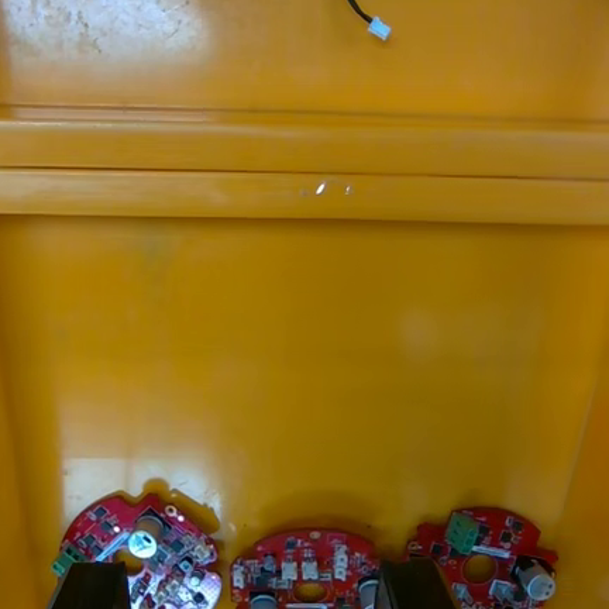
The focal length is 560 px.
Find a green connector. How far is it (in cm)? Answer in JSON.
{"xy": [460, 532], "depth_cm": 30.1}
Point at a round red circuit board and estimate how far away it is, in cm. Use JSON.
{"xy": [172, 585], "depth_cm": 30.5}
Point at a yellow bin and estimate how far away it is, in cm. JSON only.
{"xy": [229, 237], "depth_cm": 25.3}
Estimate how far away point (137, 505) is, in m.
0.298
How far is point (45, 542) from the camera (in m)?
0.310
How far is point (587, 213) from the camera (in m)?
0.188
